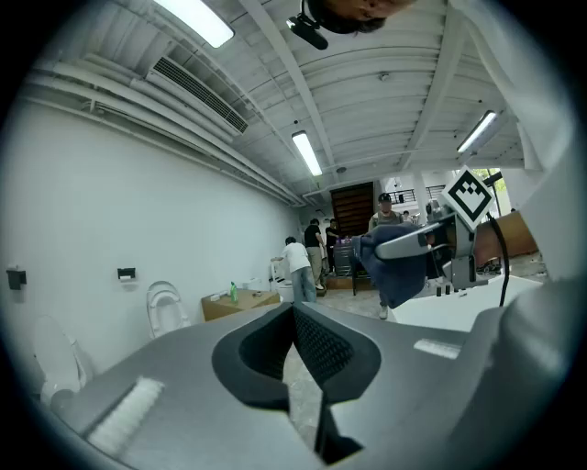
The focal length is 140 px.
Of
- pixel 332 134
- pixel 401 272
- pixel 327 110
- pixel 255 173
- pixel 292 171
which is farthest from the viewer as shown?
pixel 292 171

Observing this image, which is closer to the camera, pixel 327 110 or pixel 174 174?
pixel 174 174

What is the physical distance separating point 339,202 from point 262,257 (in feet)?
9.296

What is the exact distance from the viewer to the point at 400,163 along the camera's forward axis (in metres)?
2.568

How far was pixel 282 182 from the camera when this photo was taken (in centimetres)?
306.7

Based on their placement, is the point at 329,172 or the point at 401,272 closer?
the point at 401,272

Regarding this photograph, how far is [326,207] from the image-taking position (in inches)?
193.50

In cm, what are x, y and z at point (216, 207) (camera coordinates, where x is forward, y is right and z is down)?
(184.2, -110.1, -38.4)

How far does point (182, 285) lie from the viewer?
48.92 inches

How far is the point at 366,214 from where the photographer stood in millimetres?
4204

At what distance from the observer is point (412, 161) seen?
2.470 m

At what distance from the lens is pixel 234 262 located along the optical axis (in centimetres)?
200.7

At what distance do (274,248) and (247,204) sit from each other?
1175 millimetres

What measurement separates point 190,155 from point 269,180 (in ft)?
4.492

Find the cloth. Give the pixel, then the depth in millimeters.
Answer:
(400, 266), 158 millimeters

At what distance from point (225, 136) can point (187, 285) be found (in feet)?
5.969

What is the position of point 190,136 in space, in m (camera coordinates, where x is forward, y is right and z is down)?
(1.136, -1.138, -1.079)

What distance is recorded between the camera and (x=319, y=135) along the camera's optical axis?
1670 mm
